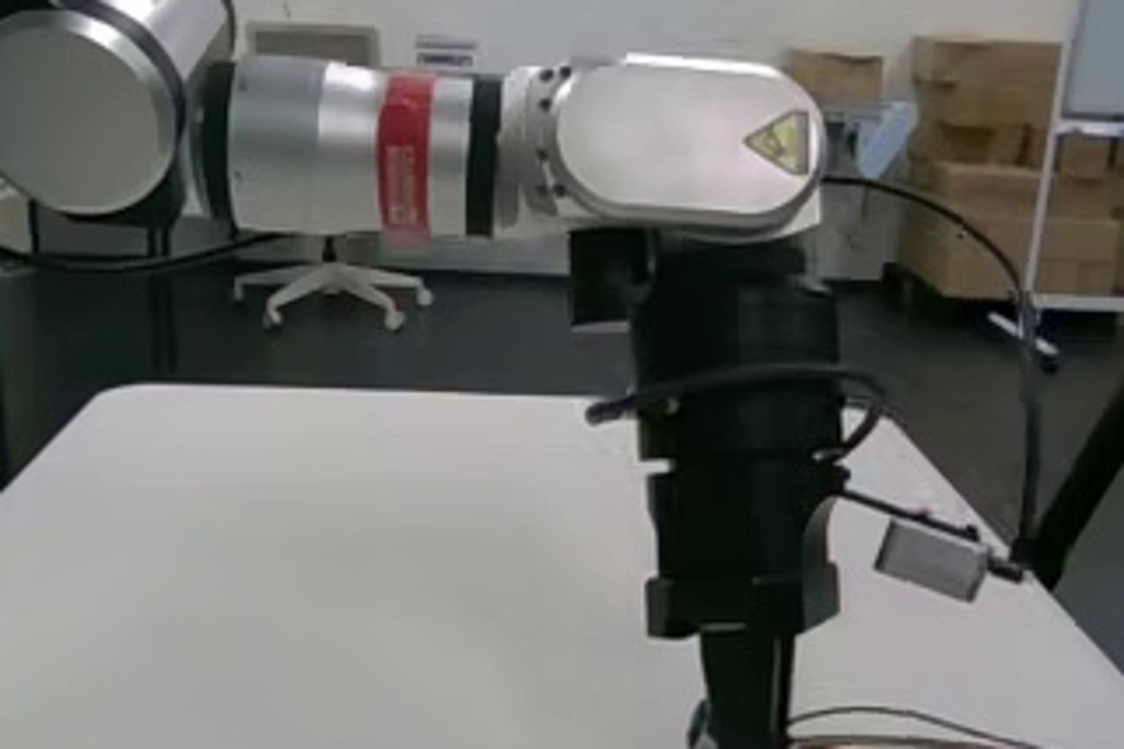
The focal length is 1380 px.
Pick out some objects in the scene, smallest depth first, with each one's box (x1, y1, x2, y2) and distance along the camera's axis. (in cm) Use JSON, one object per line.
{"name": "white office chair", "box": [231, 21, 434, 329], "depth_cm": 501.9}
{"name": "cardboard box", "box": [900, 214, 1117, 301], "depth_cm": 521.0}
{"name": "cardboard box", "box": [910, 35, 1061, 88], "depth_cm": 525.2}
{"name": "cardboard box", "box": [784, 49, 886, 108], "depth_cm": 527.3}

